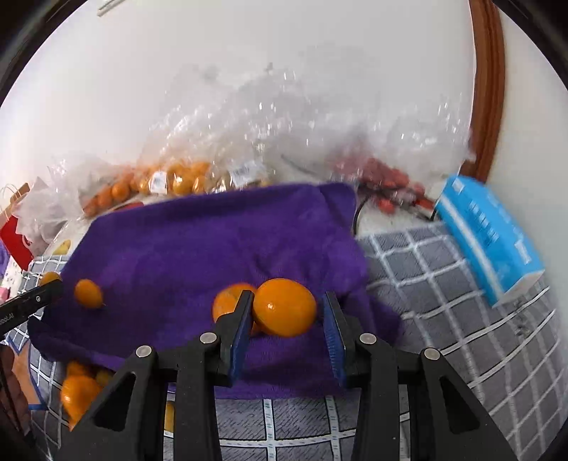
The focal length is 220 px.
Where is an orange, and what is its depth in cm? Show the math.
Location: (284, 309)
Edge pixels: (253, 300), (316, 315)
Size in pixels = sqrt((316 - 253)^2 + (315 - 300)^2) = 65 px
True size ≈ 3.2 cm
Depth = focal length * true size / size in pixels = 220 * 3.2 / 65 = 10.8 cm
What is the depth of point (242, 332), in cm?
8.3
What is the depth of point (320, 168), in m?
0.277
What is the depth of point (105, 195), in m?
0.314
